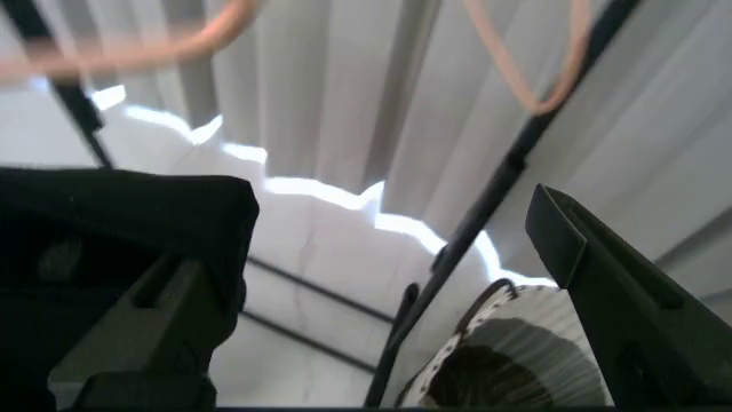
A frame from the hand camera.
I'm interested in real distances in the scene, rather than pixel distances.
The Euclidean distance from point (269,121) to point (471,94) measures 62.3 cm.
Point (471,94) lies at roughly 85.7 cm from the camera.
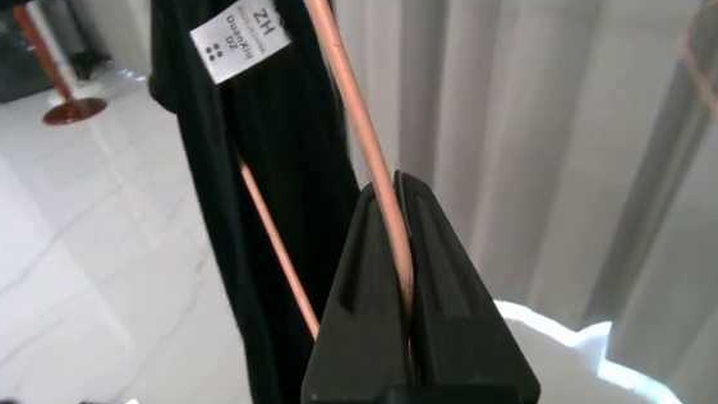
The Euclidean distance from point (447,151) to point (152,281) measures 111.8 cm.
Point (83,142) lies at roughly 230.5 cm from the camera.
